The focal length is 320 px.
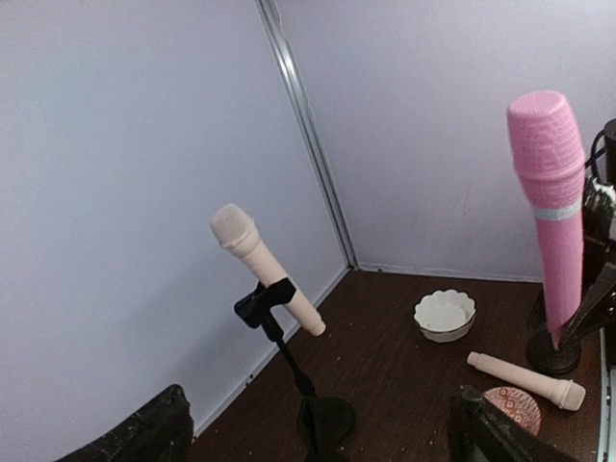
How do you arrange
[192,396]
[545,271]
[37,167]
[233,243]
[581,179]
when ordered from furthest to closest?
[192,396] → [37,167] → [233,243] → [545,271] → [581,179]

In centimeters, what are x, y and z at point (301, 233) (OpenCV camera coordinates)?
(-4.1, -2.0, 88.8)

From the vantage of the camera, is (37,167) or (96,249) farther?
(96,249)

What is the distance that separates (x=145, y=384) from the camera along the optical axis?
53.5 cm

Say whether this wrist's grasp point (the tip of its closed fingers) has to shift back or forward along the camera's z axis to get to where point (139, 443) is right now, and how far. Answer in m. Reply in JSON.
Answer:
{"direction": "back", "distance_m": 0.032}

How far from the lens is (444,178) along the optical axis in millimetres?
746

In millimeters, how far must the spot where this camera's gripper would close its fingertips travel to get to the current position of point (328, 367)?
620

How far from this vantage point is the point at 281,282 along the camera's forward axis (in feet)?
1.322

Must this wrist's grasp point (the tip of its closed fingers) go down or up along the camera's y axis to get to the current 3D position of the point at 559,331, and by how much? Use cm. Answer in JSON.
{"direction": "down", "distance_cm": 2.2}

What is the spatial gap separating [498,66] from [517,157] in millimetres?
560

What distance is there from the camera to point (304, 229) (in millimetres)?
897

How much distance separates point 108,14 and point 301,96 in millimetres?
547

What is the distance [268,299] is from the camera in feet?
1.329

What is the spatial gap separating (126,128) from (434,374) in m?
0.747

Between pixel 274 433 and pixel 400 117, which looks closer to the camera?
pixel 274 433

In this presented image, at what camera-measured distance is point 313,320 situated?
1.484ft

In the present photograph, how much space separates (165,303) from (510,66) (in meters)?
0.847

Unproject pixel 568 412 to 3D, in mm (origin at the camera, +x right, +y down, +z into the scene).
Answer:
(411, 280, 368)

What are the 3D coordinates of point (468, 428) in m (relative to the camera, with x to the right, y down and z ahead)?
(0.045, 0.056, 0.078)

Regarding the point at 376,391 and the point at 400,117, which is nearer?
the point at 376,391

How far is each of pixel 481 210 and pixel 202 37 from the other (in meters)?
0.786

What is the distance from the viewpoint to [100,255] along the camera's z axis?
1.590 feet

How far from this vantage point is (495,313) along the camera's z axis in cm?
63.3

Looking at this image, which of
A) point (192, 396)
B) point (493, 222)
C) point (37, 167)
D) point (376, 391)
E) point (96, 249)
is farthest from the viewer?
point (493, 222)

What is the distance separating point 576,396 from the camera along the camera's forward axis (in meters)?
0.355

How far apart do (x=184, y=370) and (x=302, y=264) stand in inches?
16.68

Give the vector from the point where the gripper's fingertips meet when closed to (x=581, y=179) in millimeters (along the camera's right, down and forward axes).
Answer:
(150, -88, 47)
